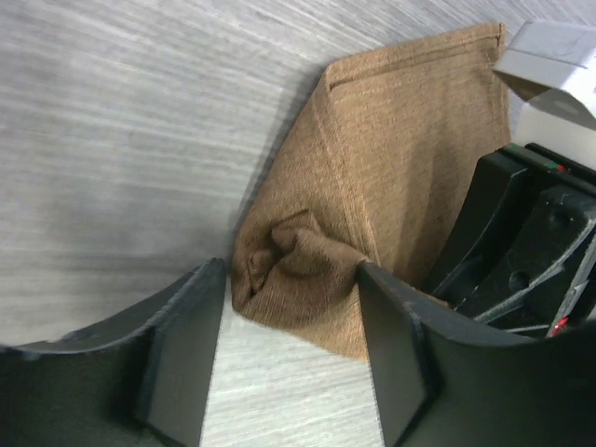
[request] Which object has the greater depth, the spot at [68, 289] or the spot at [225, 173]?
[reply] spot at [225, 173]
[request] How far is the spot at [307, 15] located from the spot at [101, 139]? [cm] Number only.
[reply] 10.6
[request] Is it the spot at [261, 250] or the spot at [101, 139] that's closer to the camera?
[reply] spot at [101, 139]
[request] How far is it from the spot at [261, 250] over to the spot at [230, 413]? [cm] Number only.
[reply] 7.7
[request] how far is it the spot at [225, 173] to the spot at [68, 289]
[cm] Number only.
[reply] 7.0
